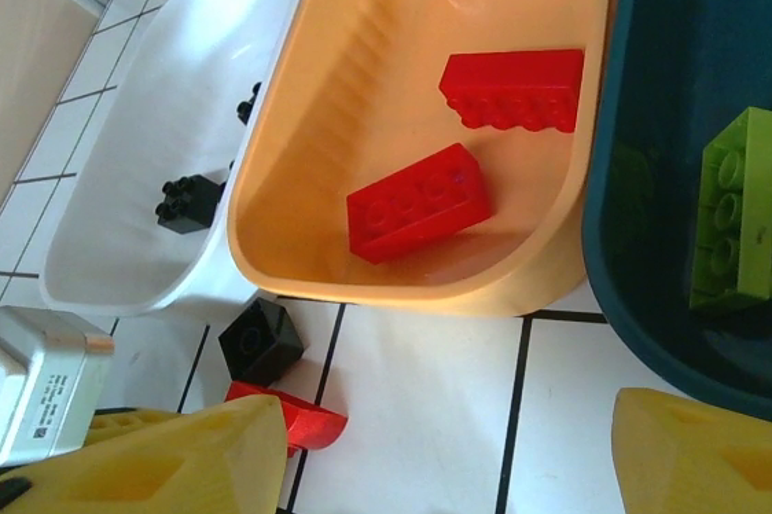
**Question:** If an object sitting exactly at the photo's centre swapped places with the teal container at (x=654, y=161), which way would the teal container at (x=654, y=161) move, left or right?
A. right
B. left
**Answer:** B

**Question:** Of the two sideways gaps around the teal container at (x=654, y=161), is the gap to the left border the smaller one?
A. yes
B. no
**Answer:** B

